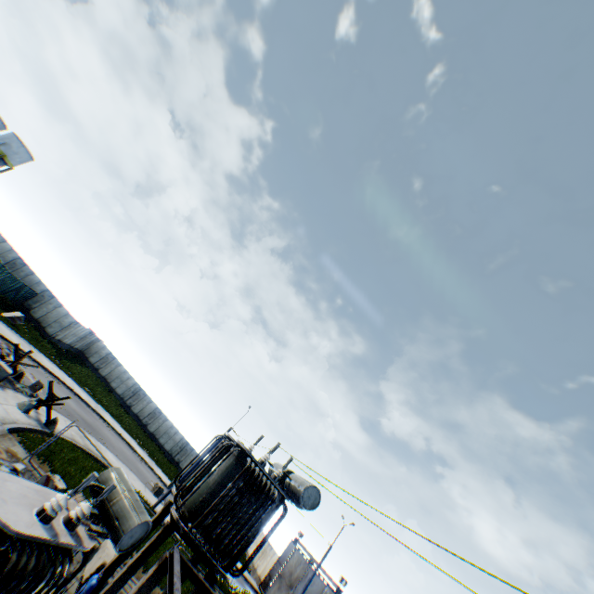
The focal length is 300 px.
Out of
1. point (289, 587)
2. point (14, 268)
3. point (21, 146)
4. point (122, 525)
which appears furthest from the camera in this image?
point (21, 146)

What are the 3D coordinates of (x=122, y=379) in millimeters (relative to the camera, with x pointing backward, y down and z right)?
(-44906, 12419, -26312)

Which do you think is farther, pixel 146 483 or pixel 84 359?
pixel 84 359

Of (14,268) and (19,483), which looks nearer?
(19,483)

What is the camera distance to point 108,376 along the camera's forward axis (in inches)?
1745

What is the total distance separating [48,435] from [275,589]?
29849 millimetres

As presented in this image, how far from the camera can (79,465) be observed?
16438 millimetres

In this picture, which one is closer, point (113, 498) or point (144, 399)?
point (113, 498)

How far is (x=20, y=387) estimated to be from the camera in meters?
18.7

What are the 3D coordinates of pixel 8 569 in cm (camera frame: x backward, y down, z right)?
(-466, 427, -452)

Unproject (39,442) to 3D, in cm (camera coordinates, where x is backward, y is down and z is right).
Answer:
(-1511, 739, -1310)

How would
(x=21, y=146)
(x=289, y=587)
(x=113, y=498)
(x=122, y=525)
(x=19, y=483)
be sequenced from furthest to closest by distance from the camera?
1. (x=21, y=146)
2. (x=289, y=587)
3. (x=113, y=498)
4. (x=122, y=525)
5. (x=19, y=483)

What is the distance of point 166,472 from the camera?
118 feet

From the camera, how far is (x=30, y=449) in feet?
46.1

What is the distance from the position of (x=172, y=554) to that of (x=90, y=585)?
3.04 metres

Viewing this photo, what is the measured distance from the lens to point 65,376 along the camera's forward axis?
28.8 meters

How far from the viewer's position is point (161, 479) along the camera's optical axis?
3188cm

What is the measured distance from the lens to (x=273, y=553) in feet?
119

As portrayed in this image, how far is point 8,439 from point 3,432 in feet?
1.39

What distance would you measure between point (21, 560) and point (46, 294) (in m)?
38.3

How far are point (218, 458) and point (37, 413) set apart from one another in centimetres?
1303

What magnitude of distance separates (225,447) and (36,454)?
29.2ft

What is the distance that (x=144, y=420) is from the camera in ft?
145
